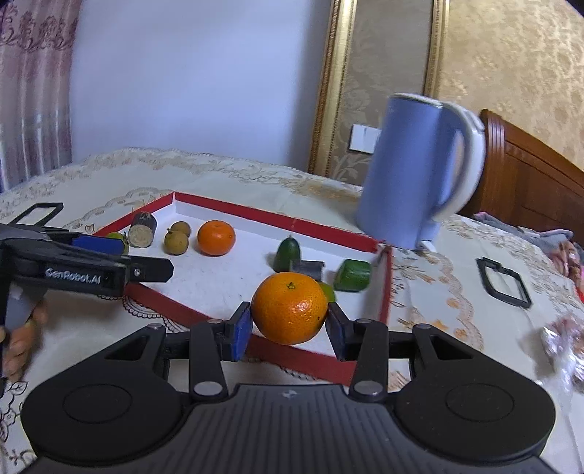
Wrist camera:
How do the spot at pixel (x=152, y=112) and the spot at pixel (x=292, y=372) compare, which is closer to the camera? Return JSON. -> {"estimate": "spot at pixel (x=292, y=372)"}
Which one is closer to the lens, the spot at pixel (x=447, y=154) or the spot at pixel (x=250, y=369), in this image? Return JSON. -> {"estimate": "spot at pixel (x=250, y=369)"}
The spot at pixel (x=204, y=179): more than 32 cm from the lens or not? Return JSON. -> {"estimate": true}
